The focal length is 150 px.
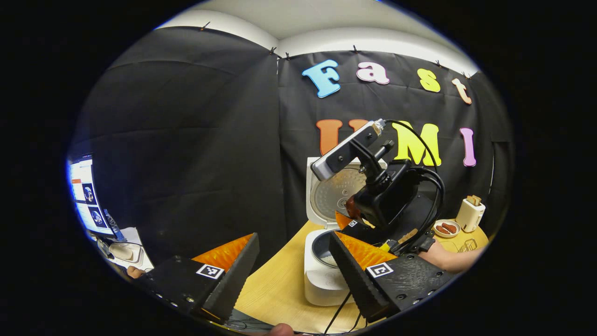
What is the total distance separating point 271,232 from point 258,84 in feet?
3.44

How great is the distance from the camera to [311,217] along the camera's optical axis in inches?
16.40

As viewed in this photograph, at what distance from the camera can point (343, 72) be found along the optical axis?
0.76m

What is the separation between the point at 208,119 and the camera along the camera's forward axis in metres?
0.56

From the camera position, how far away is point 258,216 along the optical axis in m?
0.80

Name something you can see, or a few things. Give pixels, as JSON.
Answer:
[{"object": "white rice cooker", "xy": [322, 280]}, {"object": "monitor", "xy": [86, 198]}, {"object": "mouse", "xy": [122, 251]}, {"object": "cream toaster", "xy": [469, 213]}]

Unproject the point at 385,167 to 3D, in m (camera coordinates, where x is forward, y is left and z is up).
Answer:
(0.340, -0.230, 0.003)

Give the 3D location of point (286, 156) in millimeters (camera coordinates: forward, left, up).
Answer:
(904, 69, 85)

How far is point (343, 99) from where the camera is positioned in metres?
0.79

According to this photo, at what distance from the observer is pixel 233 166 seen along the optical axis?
689 mm

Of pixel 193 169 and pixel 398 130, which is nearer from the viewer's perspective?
pixel 193 169

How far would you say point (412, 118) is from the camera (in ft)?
2.08

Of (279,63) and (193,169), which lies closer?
(193,169)

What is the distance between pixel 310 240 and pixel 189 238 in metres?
0.59

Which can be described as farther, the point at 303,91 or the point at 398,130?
the point at 303,91

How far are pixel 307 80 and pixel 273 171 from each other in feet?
2.35

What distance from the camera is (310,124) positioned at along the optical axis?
854 millimetres

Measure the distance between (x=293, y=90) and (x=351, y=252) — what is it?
40.25 inches
